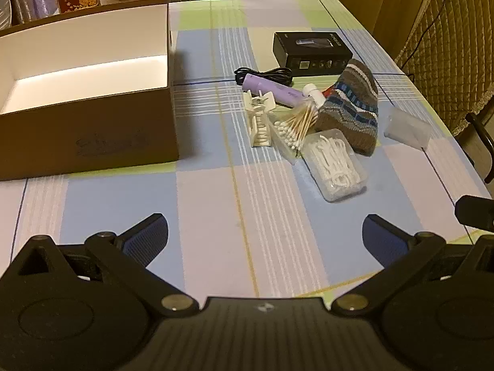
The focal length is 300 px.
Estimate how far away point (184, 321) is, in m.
0.05
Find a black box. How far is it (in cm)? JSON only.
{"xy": [305, 53], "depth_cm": 48.5}
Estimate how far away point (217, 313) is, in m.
0.06
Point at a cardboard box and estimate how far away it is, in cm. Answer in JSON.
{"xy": [69, 92], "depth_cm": 42.1}
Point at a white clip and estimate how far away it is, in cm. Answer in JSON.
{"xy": [256, 107], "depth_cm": 38.7}
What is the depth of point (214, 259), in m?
0.29
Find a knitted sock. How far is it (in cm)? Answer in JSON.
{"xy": [349, 109], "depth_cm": 42.2}
